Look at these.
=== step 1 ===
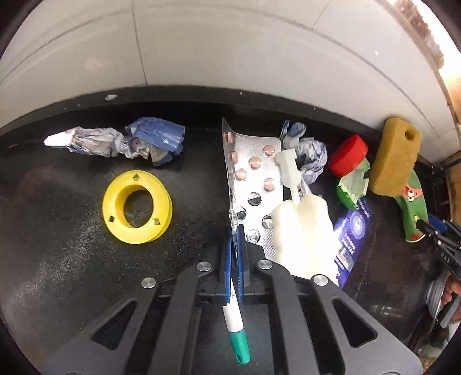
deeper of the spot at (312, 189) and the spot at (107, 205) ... spot at (312, 189)
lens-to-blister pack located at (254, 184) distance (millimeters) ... 134
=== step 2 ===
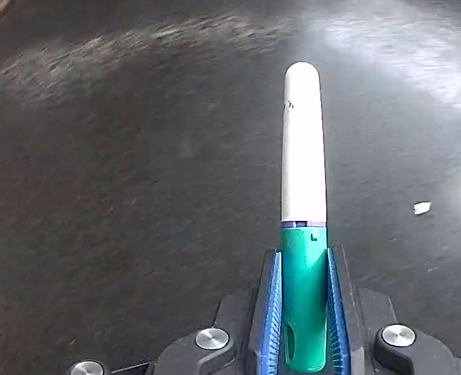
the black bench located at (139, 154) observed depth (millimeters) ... 227
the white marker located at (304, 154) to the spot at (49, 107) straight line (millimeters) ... 190
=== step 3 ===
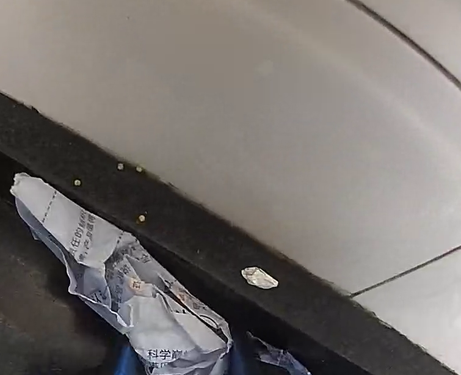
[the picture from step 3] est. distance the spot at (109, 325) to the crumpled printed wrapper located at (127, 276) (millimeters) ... 25
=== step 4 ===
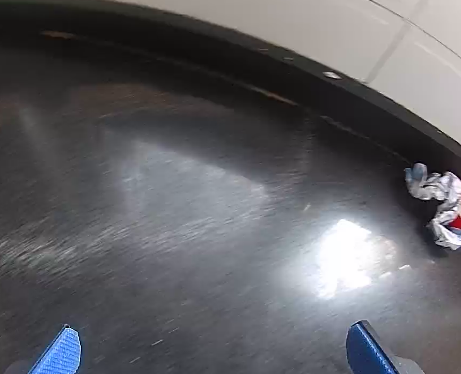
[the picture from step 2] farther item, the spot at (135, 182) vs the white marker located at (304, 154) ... spot at (135, 182)
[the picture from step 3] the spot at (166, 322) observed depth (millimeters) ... 108
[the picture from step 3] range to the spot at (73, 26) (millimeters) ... 103
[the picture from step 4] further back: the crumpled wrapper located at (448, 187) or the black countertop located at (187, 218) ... crumpled wrapper
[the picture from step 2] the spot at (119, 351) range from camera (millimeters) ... 200
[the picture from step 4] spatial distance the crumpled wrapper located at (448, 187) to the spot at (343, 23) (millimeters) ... 167
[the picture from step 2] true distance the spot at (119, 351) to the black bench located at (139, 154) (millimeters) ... 109
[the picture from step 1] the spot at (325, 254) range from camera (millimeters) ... 110
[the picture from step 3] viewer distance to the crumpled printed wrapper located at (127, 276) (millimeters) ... 112
